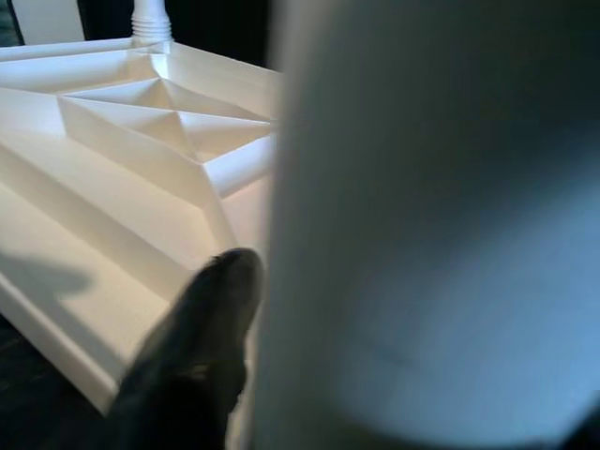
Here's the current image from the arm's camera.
Operator: closer one? pixel [551, 31] / pixel [308, 173]
Robot: Pixel [551, 31].
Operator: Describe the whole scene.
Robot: A large white or cream plastic panel with raised ribs fills the left side of the view, with a ridged post standing at its far corner. A blurry pale cylindrical object is very close to the camera on the right, and a dark gripper finger shows near the bottom. The background is mostly dark.
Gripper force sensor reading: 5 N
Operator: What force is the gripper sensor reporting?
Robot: The gripper force sensor reports 5 N.
Operator: how far away is the leg at [432, 234] from the camera in this shot
Answer in meters.
Robot: 0.071 meters.
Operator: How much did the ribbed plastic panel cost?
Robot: Can't tell from the photo
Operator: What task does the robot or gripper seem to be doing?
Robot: Probably assembling plastic furniture
